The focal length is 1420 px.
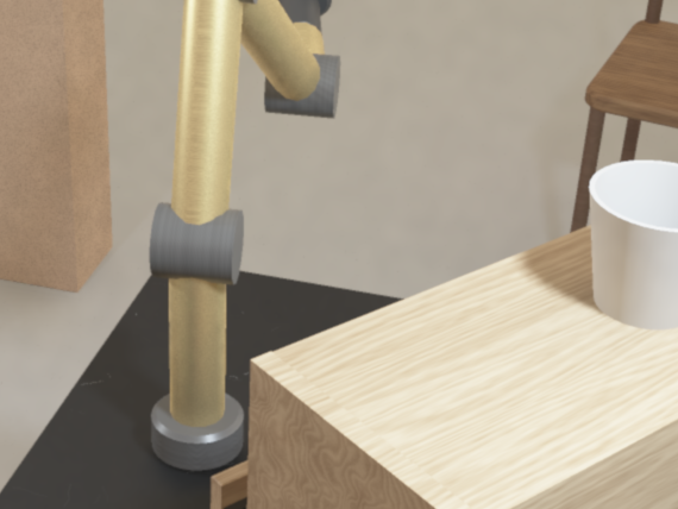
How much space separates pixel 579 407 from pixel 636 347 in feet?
0.245

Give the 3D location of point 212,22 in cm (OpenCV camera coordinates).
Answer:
(-9.0, -16.4, 101.0)

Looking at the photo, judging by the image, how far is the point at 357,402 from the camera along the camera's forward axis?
0.774m

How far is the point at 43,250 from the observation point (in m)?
2.630

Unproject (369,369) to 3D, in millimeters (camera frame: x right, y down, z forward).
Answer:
(17, 65, 802)

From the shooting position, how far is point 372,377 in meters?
0.795

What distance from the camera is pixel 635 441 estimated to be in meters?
0.758

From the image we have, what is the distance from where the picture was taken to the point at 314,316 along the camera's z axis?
1.331 m

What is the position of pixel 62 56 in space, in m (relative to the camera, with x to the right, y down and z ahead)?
(-0.470, -0.336, 2.421)

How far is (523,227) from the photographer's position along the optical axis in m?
2.974

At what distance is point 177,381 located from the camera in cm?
110.4

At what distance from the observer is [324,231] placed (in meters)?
2.916

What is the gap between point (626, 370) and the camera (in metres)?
0.815
